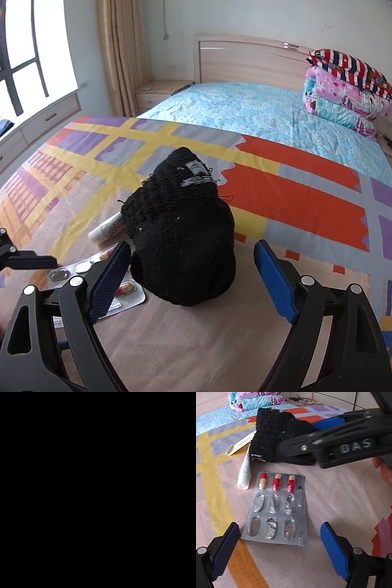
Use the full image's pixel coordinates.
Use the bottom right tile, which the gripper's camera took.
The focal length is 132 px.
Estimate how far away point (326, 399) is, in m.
1.638
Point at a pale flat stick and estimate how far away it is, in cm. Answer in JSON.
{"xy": [240, 444], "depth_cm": 18.5}
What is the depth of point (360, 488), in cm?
15.4
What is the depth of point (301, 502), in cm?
14.2
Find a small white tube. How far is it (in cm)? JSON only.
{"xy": [244, 475], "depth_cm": 14.9}
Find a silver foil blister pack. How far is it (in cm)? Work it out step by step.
Location: (276, 511)
Edge pixels: (251, 505), (306, 511)
Apparent size = √((306 - 251)² + (511 - 505)²) = 55 px
True size ≈ 6.0 cm
Distance = focal length × true size / apparent size = 132 × 6.0 / 55 = 14.4 cm
